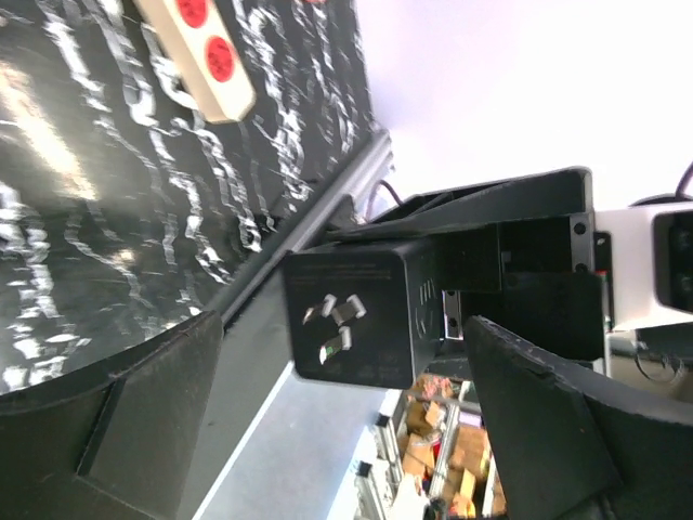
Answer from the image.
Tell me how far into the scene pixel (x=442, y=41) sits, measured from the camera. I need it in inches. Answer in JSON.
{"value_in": 25.9}
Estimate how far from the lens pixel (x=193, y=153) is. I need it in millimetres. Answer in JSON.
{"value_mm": 375}
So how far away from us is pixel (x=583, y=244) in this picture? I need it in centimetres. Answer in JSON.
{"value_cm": 20.1}
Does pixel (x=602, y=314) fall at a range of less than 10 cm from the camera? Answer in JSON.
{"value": false}
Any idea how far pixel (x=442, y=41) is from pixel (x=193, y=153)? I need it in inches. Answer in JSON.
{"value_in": 18.6}
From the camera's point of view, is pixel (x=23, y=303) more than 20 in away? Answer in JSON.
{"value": false}
